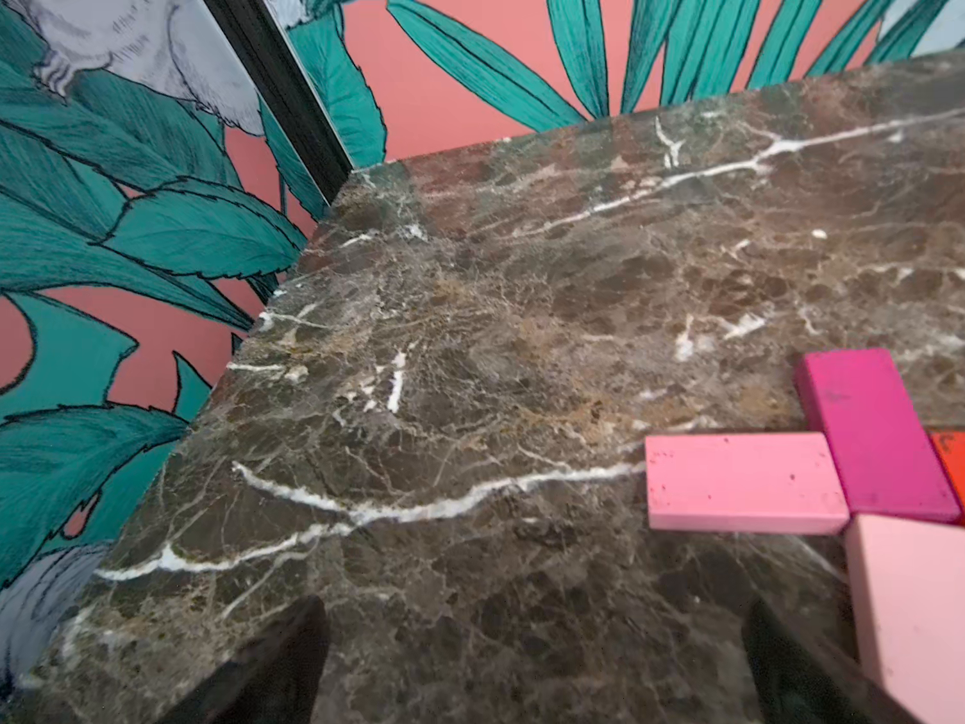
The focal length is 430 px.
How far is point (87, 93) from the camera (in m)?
0.255
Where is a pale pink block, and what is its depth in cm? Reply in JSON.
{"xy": [759, 482], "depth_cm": 14.6}
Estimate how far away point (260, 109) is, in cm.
37.7
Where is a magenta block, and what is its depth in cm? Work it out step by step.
Position in the image: (849, 383)
Edge pixels: (834, 460), (919, 420)
Size in the image = sqrt((919 - 834)**2 + (460 - 420)**2) = 94 px
True size ~ 3.3 cm
Depth = focal length * true size / size in the image = 430 * 3.3 / 94 = 15.1 cm
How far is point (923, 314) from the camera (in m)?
0.183
